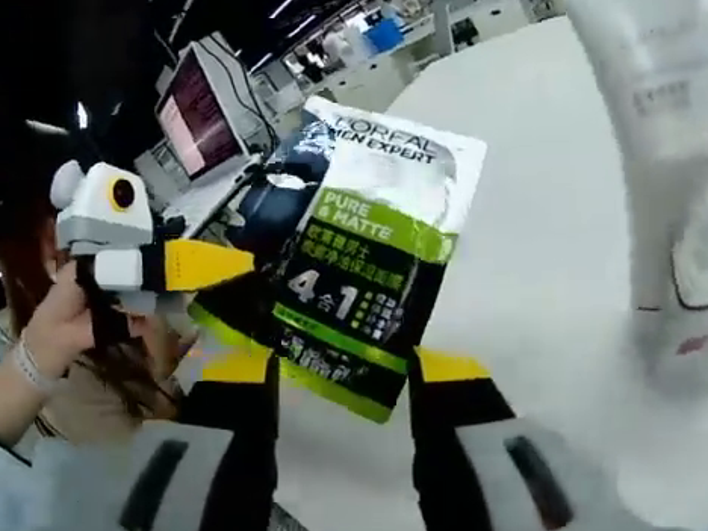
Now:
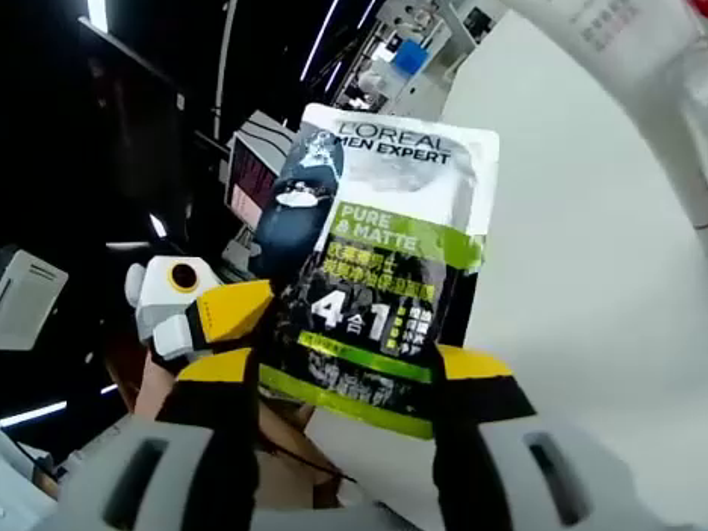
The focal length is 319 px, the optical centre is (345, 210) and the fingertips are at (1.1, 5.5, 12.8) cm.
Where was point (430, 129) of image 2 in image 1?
[420, 130]
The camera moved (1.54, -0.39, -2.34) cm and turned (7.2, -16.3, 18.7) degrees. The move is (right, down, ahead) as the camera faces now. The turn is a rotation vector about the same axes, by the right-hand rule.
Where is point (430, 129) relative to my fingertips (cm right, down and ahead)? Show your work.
Match in image 1: (420, 130)
Lens distortion: small
With the camera's turn undone = (420, 130) rotated by (-7.2, 16.3, -18.7) degrees = (493, 129)
Parallax in x = 493 - 430 = 63 px
Pixels from centre = 493 - 345 = 148 px
Depth = (focal length × move right - pixels from centre × move ahead) / parallax = (319 × 1.54 - 148 × (-2.34)) / 63 = (491.26 - (-346.32)) / 63 = 837.58 / 63 = 13.3 cm
Right of the camera ≈ 3.7 cm
Down from the camera ≈ -3.6 cm
Offset = (right, down, depth) - fingertips = (3.7, -3.6, 13.3) - (1.1, 5.5, 12.8) = (2.6, -9.1, 0.5) cm
Would closing now pinch that exact spot? no
